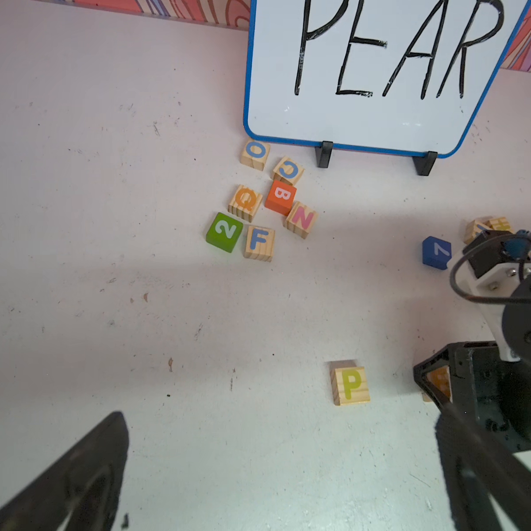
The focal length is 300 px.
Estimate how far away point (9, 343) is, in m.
0.246
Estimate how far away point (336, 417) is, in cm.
27.3
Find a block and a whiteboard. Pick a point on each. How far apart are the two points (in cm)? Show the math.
Block: at (226, 227), depth ≈ 31.1 cm
Whiteboard: at (320, 91), depth ≈ 34.4 cm
Offset in the image plane ≈ 18.3 cm
Depth offset = 34.4 − 31.1 = 3.3 cm
Straight-line distance = √(offset in the image plane² + depth offset²) = √(18.3² + 3.3²) = 18.6 cm
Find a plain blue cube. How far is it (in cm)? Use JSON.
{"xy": [435, 248], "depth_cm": 35.7}
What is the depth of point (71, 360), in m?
0.250
